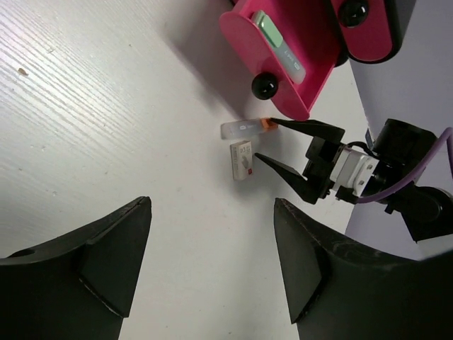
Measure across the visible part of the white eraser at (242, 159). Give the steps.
True size ≈ 3.3 cm
Edges: (231, 161), (252, 159)
Size in pixels = √((252 − 231)² + (161 − 159)²) = 21 px
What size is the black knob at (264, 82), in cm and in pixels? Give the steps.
True size ≈ 2.9 cm
Edges: (264, 72), (264, 99)
Size in pixels = 99 − 72 = 27 px
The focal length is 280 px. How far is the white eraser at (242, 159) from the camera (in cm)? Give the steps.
Depth = focal length × true size / size in pixels = 280 × 3.3 / 21 = 44.0 cm
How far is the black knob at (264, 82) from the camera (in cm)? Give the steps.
Depth = focal length × true size / size in pixels = 280 × 2.9 / 27 = 30.1 cm
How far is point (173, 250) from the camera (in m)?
0.363
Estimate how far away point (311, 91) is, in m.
0.376
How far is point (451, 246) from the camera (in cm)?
33.5
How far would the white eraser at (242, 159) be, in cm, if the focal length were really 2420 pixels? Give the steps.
Depth = focal length × true size / size in pixels = 2420 × 3.3 / 21 = 380.3 cm
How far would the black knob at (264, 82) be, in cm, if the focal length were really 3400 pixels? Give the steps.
Depth = focal length × true size / size in pixels = 3400 × 2.9 / 27 = 365.2 cm
